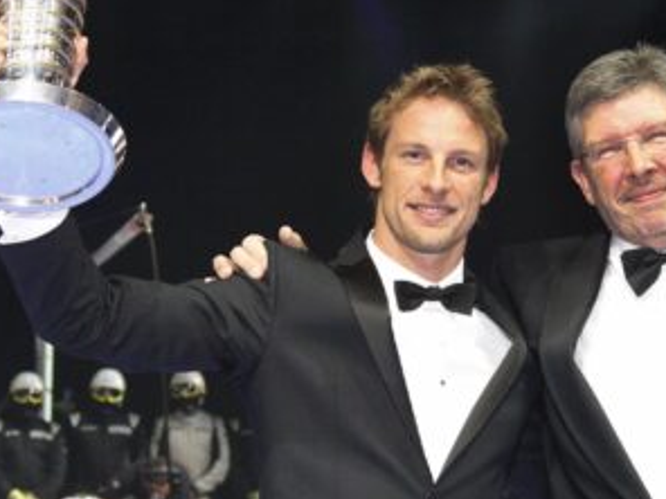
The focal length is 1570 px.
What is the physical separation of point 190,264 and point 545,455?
10935mm

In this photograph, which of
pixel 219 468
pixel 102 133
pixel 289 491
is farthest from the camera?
pixel 219 468

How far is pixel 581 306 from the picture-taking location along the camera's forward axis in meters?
2.86

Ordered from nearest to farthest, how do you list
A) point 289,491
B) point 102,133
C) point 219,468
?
point 102,133 → point 289,491 → point 219,468

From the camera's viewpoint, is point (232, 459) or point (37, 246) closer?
point (37, 246)

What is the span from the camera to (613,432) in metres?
2.67

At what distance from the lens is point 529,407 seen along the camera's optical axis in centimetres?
281

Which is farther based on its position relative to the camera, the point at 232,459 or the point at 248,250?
the point at 232,459

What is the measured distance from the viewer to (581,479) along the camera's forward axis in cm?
273

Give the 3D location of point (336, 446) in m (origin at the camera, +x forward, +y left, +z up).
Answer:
(2.64, -0.01, -0.33)

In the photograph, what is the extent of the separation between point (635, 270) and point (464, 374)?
374 mm

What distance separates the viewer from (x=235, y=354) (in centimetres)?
275

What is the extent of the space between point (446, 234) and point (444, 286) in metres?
0.10

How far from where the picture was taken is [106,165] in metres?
2.30

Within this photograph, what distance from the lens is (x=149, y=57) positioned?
1349 cm

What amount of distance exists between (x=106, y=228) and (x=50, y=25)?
1156 centimetres

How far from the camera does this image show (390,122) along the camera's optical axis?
9.46 feet

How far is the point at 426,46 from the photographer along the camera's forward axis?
12.9 m

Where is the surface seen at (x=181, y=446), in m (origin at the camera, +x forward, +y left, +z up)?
(12.10, 1.17, -1.51)

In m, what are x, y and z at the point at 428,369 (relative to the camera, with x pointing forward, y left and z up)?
(2.78, -0.17, -0.21)

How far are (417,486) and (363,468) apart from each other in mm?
94

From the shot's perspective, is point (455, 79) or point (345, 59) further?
point (345, 59)

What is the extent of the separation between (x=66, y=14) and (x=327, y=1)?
10.3 metres
